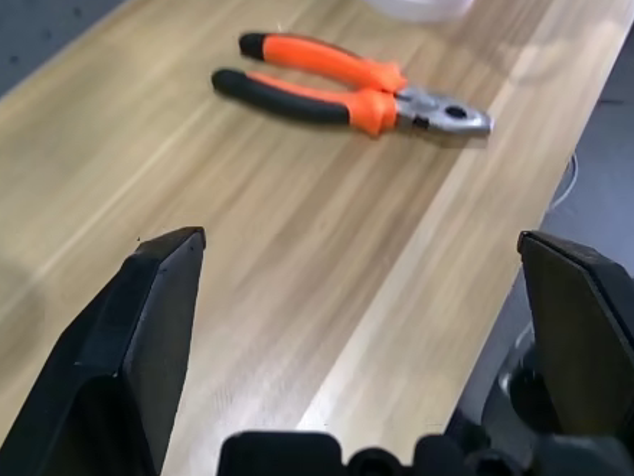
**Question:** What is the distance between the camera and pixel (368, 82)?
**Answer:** Pixel (368, 82) sits 31.6 cm from the camera.

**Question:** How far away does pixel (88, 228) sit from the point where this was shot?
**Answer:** From the viewpoint of this photo, pixel (88, 228) is 27.4 cm away.

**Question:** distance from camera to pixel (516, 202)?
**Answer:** From the viewpoint of this photo, pixel (516, 202) is 29.0 cm away.

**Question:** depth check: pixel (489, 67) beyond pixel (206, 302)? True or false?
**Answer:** true

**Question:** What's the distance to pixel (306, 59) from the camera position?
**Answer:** Pixel (306, 59) has a depth from the camera of 32.6 cm.

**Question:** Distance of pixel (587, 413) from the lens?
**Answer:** As far as I can tell, pixel (587, 413) is 9.3 cm from the camera.

